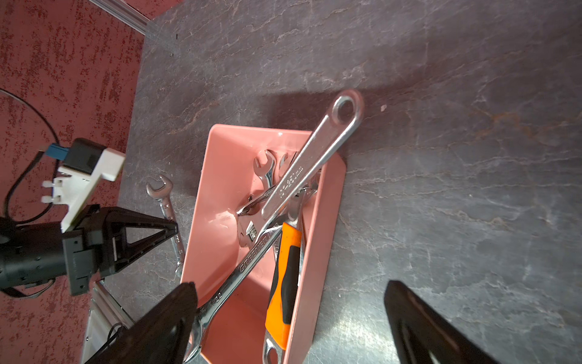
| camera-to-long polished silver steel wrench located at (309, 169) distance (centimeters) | 17.7 |
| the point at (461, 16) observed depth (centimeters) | 20.1 |
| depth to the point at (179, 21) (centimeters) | 49.7 |
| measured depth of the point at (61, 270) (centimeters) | 21.7 |
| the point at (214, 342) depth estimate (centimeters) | 22.9 |
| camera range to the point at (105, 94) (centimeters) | 57.1 |
